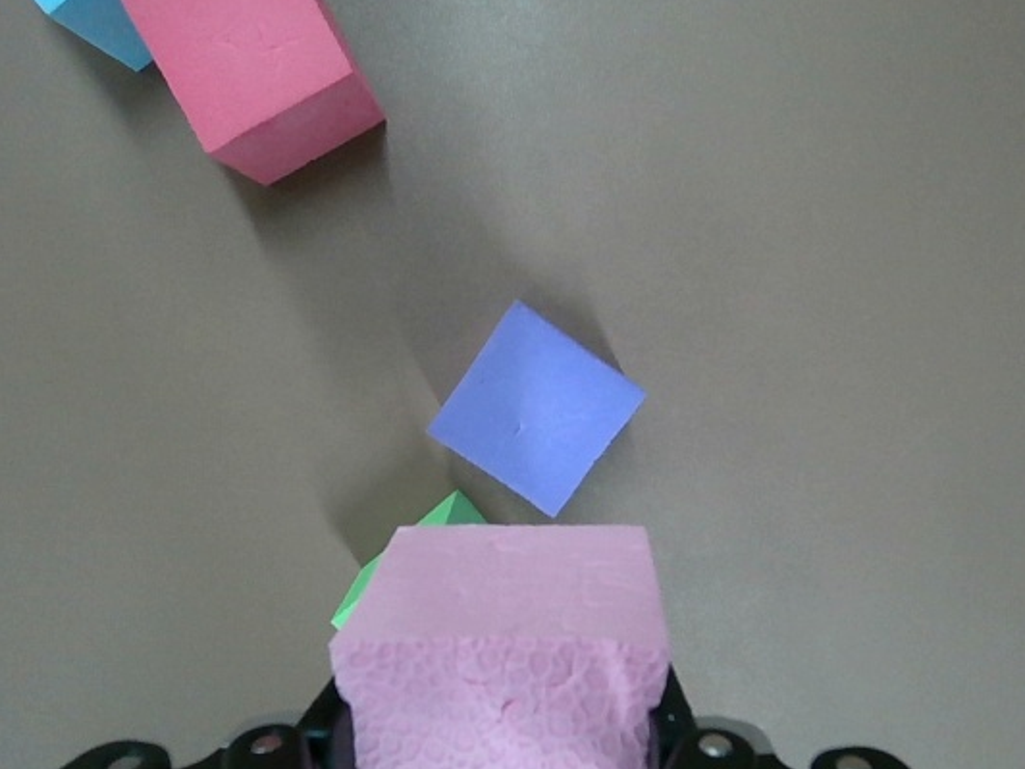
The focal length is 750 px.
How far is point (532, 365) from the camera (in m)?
0.277
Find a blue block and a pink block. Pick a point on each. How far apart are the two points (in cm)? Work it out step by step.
Blue block: at (540, 405), depth ≈ 27.9 cm
Pink block: at (239, 33), depth ≈ 25.5 cm
Difference in the image plane ≈ 16.4 cm
Depth difference = 27.9 - 25.5 = 2.4 cm
Distance = sqrt(difference in the image plane^2 + depth difference^2) = sqrt(16.4^2 + 2.4^2) = 16.6 cm
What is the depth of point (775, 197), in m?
0.331
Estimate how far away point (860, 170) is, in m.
0.331
